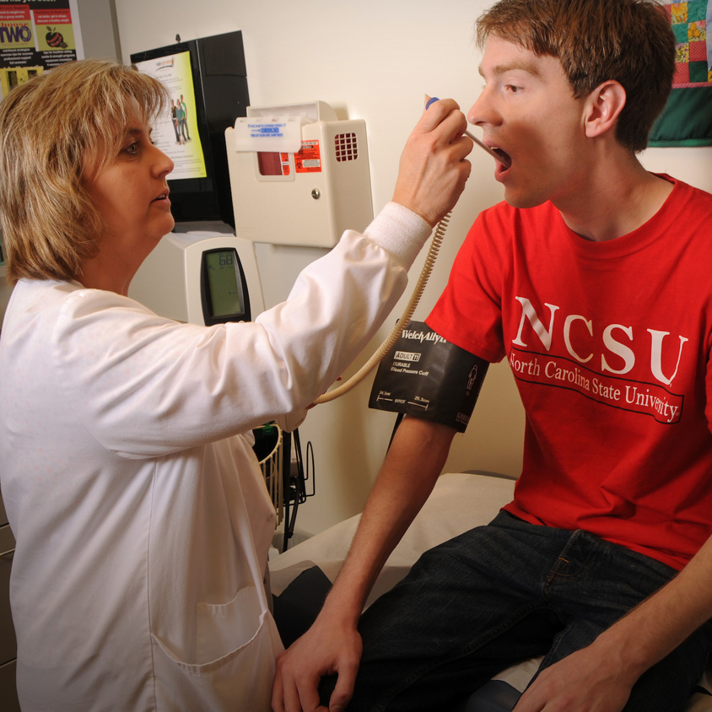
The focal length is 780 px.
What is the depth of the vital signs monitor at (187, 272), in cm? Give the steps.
Edge pixels: (128, 289), (261, 289)
Actual span ~ 35.3 cm
Span in pixels = 261 - 128 = 133 px
Depth = focal length * actual span / span in pixels = 780 * 35.3 / 133 = 207.0 cm
